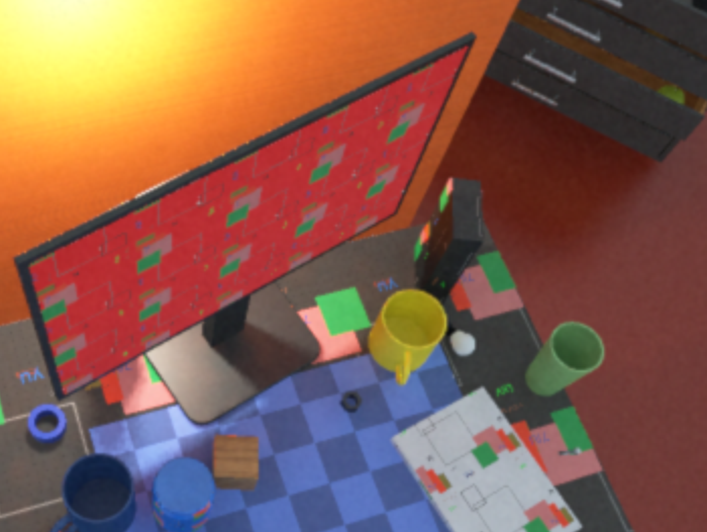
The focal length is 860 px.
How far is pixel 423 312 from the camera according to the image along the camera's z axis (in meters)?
1.238

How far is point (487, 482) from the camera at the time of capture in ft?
3.797

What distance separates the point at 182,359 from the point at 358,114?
1.475 feet

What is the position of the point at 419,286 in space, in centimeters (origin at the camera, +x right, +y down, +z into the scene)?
(9.3, 3.1, 128.1)

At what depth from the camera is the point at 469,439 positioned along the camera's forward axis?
46.59 inches

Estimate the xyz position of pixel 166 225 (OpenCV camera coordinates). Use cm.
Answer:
(-17.7, -3.8, 81.1)

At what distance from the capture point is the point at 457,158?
97.85 inches

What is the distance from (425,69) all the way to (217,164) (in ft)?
0.816

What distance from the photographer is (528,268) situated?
7.709 ft

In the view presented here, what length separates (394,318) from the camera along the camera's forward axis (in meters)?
1.266

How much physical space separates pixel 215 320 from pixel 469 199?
36.9 cm

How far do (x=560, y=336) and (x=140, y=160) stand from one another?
623 millimetres

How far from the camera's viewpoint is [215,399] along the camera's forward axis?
3.735ft

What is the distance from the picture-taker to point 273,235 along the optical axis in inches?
38.89
